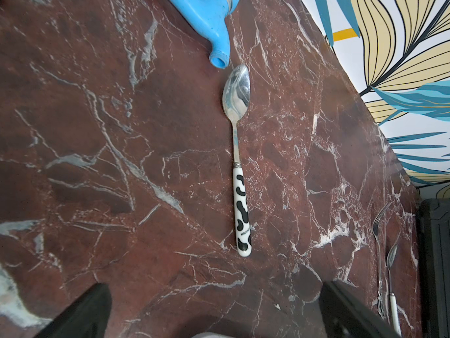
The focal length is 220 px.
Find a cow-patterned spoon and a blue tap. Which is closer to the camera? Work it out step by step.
Cow-patterned spoon: pixel (236, 95), depth ~ 22.6 cm
Blue tap: pixel (205, 10), depth ~ 20.5 cm
Depths: 20.5 < 22.6
Closer to the camera: blue tap
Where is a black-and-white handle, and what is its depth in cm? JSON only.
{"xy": [240, 209], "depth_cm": 22.0}
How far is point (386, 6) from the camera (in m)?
0.357
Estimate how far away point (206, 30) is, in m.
0.211
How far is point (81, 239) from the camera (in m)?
0.148
